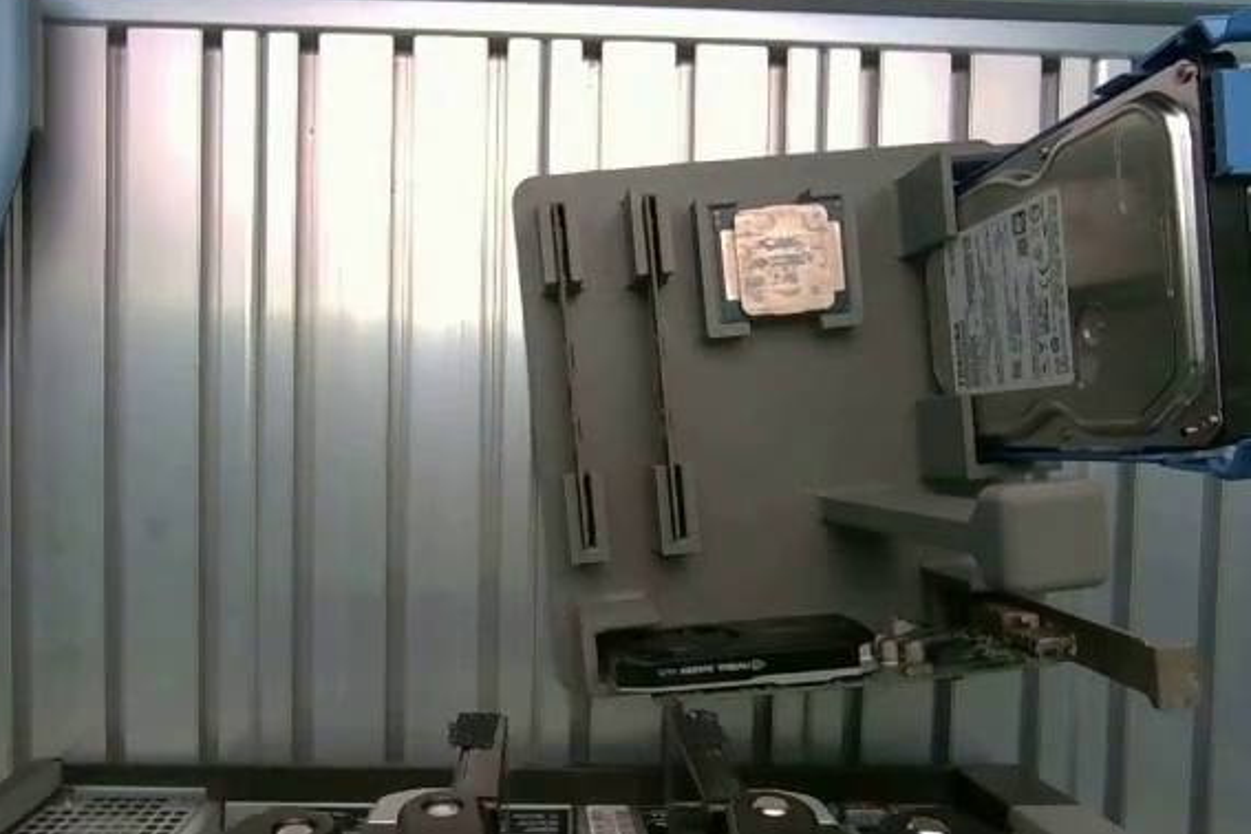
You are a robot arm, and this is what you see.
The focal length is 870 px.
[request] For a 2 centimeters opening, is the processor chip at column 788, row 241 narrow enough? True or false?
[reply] false
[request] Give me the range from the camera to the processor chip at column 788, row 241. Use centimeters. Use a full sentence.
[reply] The camera sees the processor chip at column 788, row 241 at a depth of 34.9 centimeters.
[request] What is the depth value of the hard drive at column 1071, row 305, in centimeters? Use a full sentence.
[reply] Along the camera's viewing axis, the hard drive at column 1071, row 305 is 26.9 centimeters out.
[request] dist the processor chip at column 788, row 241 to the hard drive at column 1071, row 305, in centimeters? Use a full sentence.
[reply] Between the processor chip at column 788, row 241 and the hard drive at column 1071, row 305, the distance is 11.2 centimeters.
